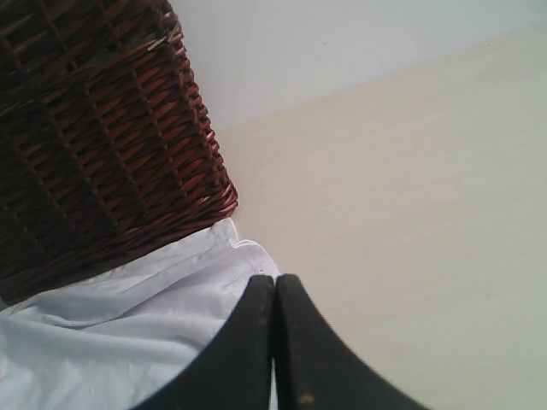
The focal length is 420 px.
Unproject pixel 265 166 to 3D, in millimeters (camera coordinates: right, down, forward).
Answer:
(-9, -27, 536)

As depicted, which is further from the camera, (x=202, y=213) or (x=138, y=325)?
(x=202, y=213)

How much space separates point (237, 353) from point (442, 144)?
0.43 metres

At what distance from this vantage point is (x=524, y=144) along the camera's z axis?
41.1 cm

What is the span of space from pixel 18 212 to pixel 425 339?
366 millimetres

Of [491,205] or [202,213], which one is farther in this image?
[202,213]

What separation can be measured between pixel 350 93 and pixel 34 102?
42.5 cm

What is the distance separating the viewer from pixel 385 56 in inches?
24.66

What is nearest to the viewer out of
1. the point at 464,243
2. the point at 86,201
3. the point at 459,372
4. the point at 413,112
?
the point at 459,372

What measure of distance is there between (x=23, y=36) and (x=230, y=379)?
0.35m

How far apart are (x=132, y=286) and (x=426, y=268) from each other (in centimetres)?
26.9

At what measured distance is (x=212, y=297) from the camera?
1.232ft

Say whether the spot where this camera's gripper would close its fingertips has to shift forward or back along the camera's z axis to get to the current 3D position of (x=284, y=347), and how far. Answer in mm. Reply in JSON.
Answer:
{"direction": "back", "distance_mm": 32}

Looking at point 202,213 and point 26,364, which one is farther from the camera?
point 202,213

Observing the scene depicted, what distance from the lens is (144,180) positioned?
419 millimetres

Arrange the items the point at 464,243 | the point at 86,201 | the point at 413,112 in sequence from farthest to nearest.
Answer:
the point at 413,112
the point at 86,201
the point at 464,243

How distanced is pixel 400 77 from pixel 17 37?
48.3 centimetres

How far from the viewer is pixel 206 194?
45.1 centimetres

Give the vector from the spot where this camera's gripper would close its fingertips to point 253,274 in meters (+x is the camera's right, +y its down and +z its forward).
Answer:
(-0.017, 0.047, 0.266)

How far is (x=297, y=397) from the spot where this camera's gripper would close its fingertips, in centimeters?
5.7

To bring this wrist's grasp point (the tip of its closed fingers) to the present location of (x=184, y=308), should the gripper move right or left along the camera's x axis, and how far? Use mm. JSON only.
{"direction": "left", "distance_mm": 78}

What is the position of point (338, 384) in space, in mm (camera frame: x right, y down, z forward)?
(10, 31, 67)

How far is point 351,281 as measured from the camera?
34.4cm

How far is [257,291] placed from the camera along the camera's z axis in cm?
10.3

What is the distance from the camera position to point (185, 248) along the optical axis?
44.9 cm

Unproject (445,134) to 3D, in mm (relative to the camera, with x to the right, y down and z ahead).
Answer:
(191, -59, 468)

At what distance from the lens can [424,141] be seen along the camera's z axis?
470mm
